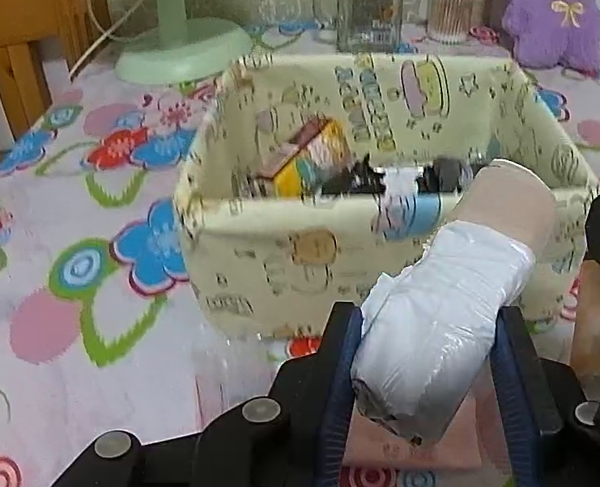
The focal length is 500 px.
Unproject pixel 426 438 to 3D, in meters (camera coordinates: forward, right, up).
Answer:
(0.106, 0.027, -0.045)

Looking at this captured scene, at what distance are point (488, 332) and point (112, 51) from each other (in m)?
0.65

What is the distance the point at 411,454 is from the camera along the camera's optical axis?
210mm

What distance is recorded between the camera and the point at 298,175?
29.1cm

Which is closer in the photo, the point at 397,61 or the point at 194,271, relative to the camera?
the point at 194,271

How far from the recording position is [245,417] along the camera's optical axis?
8.0 centimetres

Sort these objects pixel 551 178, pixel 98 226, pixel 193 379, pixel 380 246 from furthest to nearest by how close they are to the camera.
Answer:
pixel 98 226 → pixel 193 379 → pixel 551 178 → pixel 380 246

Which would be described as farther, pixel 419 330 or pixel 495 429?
pixel 495 429

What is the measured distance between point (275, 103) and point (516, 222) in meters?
0.23

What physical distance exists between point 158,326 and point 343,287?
4.78 inches

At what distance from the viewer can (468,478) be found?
202 millimetres

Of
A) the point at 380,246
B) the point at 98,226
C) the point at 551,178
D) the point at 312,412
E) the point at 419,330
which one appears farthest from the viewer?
the point at 98,226

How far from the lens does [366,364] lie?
0.10 meters

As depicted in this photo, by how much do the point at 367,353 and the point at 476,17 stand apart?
0.64 m

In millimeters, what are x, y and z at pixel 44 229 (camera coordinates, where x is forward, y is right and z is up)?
(352, -201, 5)

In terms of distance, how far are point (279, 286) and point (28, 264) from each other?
21.4 centimetres

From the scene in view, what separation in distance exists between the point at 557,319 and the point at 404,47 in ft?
1.34

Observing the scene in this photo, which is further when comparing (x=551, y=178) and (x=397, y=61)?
(x=397, y=61)

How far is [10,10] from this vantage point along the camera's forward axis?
596mm

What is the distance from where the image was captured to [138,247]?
1.092 feet

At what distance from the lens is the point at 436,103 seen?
314mm

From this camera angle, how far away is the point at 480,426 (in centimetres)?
21.9

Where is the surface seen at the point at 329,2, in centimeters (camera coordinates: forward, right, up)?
(60.9, 2.9, 31.8)
